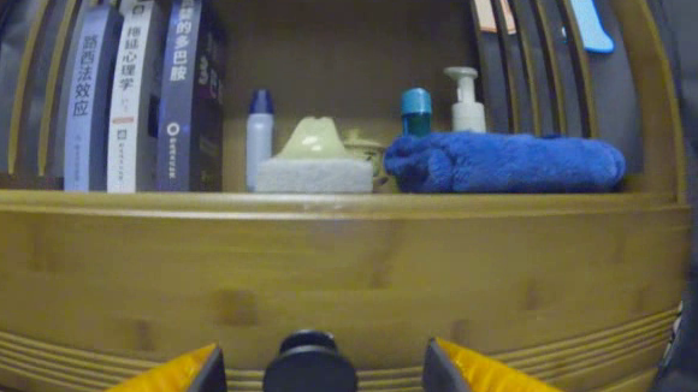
Prompt: The dark blue cap at (261, 102) farther than the pale sponge block at (313, 174) by? Use a full sentence.
Response: Along the optical axis, the dark blue cap at (261, 102) is offset behind the pale sponge block at (313, 174) by 228 millimetres.

Prompt: The white pump bottle at (467, 100) farther than the folded blue towel at (504, 162) by? Use a full sentence.
Response: Along the optical axis, the white pump bottle at (467, 100) is offset behind the folded blue towel at (504, 162) by 228 millimetres.

Prompt: The teal-capped bottle at (416, 111) farther than the drawer at (123, 281) by? Use a full sentence.
Response: Along the optical axis, the teal-capped bottle at (416, 111) is offset behind the drawer at (123, 281) by 302 millimetres.

Prompt: Point (265, 61) farther than point (49, 361) by? Use a full sentence.
Response: Along the optical axis, point (265, 61) is offset behind point (49, 361) by 384 millimetres.

Prompt: Point (613, 132) farther than point (378, 55) by? Use a full sentence.
Response: Along the optical axis, point (613, 132) is offset behind point (378, 55) by 134 millimetres.

